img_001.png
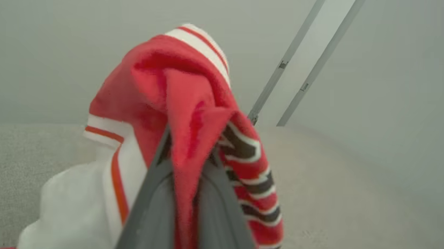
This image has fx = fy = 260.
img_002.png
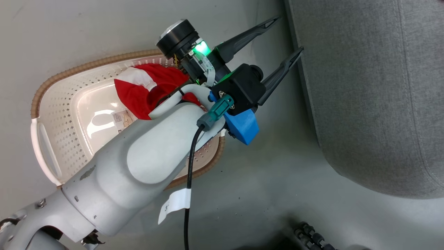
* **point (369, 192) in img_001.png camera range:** 57.9 centimeters
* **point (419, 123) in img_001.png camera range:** 79.4 centimeters
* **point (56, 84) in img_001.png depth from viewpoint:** 54.2 centimeters
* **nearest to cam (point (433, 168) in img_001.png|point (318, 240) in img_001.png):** point (318, 240) in img_001.png
